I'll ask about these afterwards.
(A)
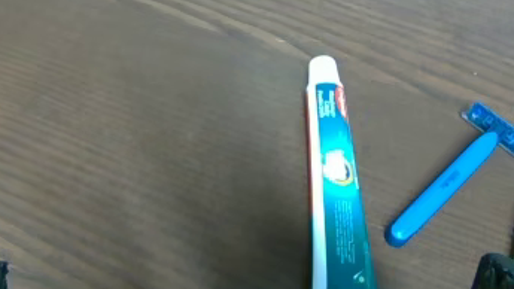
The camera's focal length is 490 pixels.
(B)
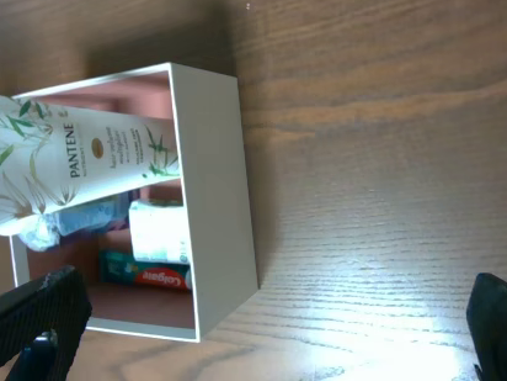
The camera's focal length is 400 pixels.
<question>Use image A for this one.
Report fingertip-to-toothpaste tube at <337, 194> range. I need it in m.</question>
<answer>0.146</answer>
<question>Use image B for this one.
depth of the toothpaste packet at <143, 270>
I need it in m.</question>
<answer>0.386</answer>
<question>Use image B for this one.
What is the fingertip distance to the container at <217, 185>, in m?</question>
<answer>0.213</answer>
